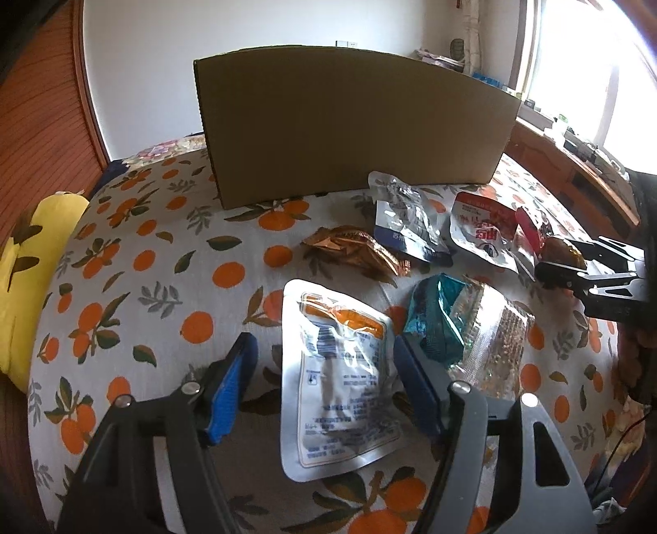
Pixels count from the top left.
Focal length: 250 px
Compare the copper wrapper located at (357, 247) with the teal wrapper located at (431, 321): which one is closer to the camera? -> the teal wrapper
Tell me which of the blue-white bag located at (407, 222) and the point at (250, 87) sits nearer to the lens. -> the point at (250, 87)
how far apart the white-red pouch located at (481, 234) and the brown cardboard box located at (349, 123) -> 132 millimetres
Looking at this photo, what's the depth of the brown cardboard box located at (349, 123)? -> 161 millimetres
What distance is the orange-print cloth located at (135, 263) from the camera at? -> 152 millimetres
Tell me how far into the scene the white-red pouch located at (481, 234) sits, measured from the camera. -> 172 millimetres
